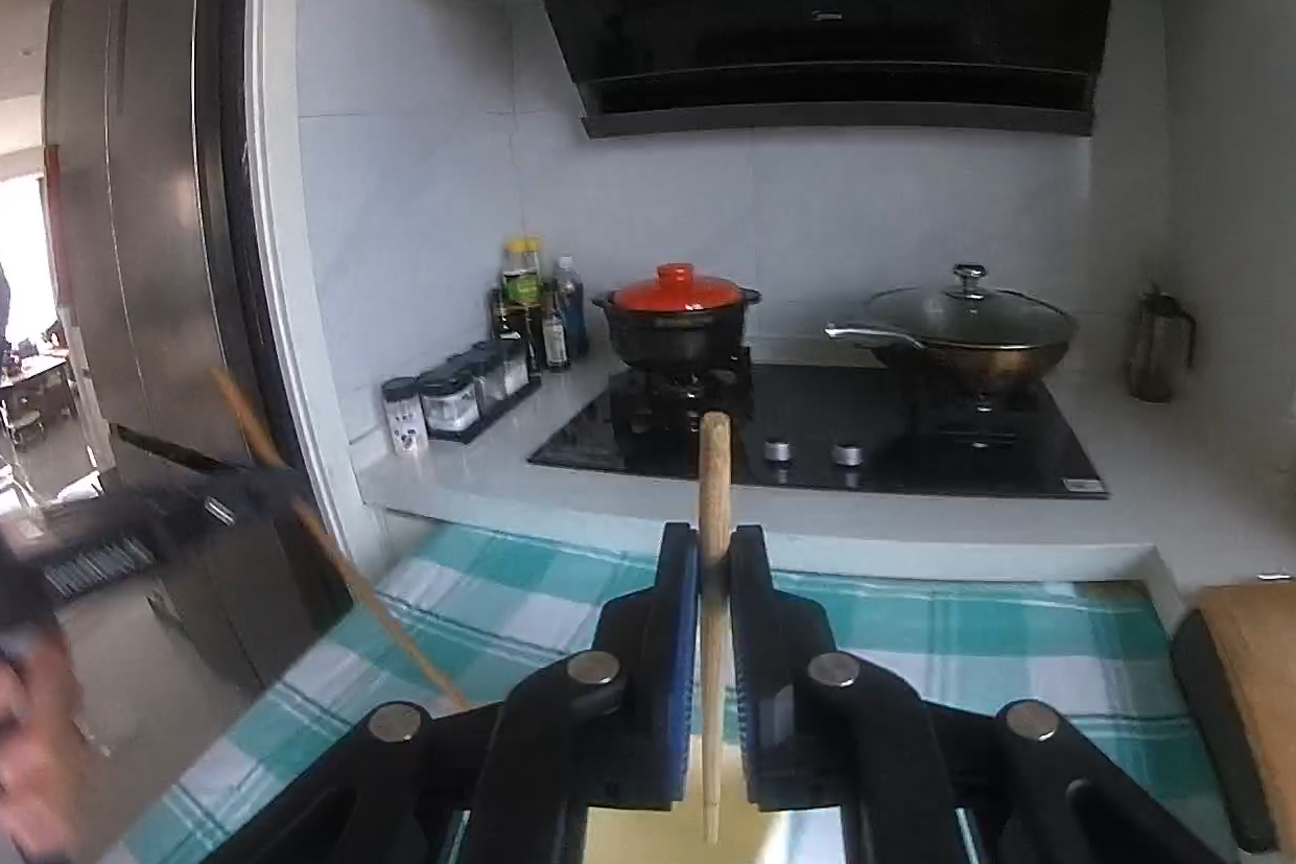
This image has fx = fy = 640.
> Please give distance of the wok seen at (984, 339) from the red-lidded pot seen at (682, 320). Use a full sentence.
The wok seen at (984, 339) and the red-lidded pot seen at (682, 320) are 407mm apart.
> Which one's further back, the red-lidded pot or the wok seen at (984, 339)? Use a full sentence.
Measured from the camera, the farther of the red-lidded pot and the wok seen at (984, 339) is the red-lidded pot.
> Would a ruler show the red-lidded pot as wider than 330mm? Reply YES or NO.
NO.
